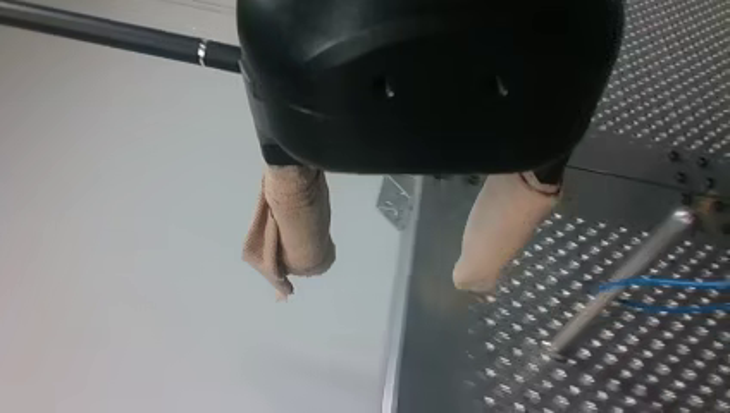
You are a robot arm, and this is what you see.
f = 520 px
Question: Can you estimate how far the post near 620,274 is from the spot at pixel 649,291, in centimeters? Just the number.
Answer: 15.3

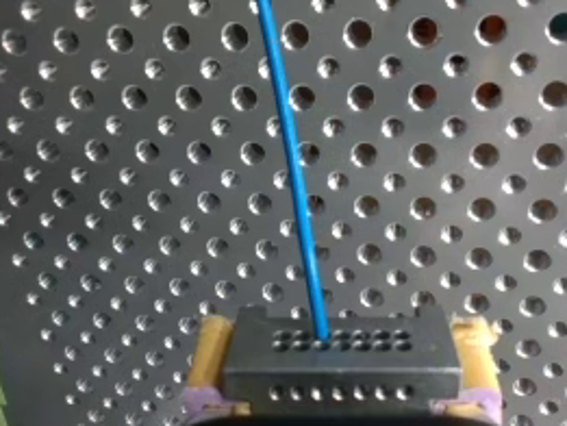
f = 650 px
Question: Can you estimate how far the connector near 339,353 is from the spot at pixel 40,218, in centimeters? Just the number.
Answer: 19.7

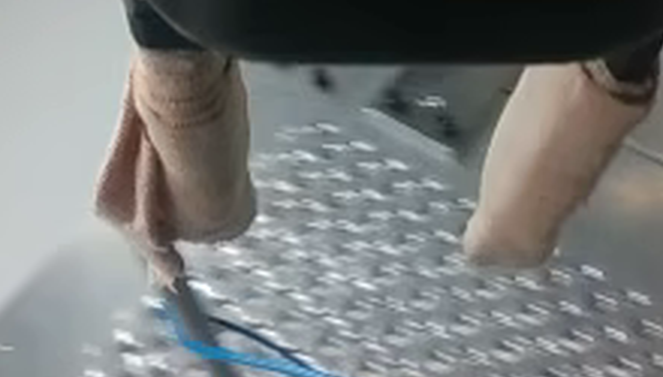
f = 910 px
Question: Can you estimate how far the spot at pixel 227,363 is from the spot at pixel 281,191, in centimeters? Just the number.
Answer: 9.8

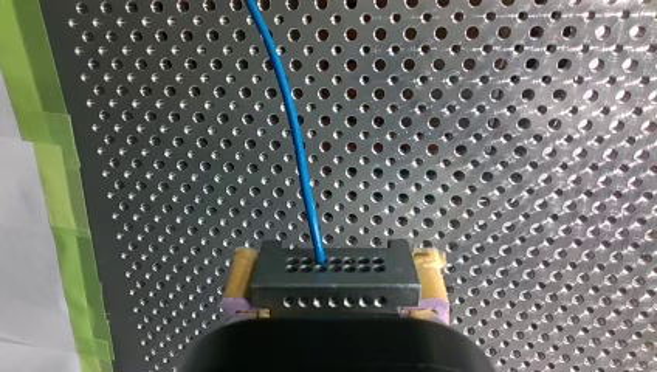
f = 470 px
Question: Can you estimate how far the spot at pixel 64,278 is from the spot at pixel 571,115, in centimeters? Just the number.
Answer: 46.3

